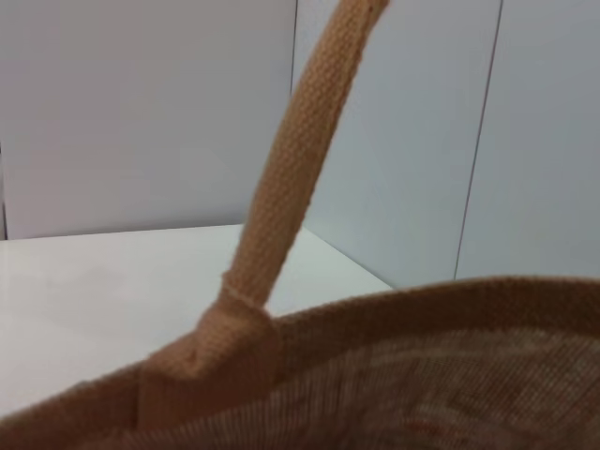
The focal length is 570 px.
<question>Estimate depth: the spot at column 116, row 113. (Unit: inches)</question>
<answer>32.0 inches</answer>
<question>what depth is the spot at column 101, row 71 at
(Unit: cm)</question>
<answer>78.8 centimetres</answer>
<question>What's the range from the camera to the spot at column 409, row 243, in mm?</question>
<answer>667 millimetres</answer>
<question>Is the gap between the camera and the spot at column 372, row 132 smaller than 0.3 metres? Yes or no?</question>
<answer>No</answer>
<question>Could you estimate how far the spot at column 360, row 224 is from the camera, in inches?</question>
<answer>30.2 inches</answer>
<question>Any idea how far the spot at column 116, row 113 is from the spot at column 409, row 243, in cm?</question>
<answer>45.4 centimetres</answer>
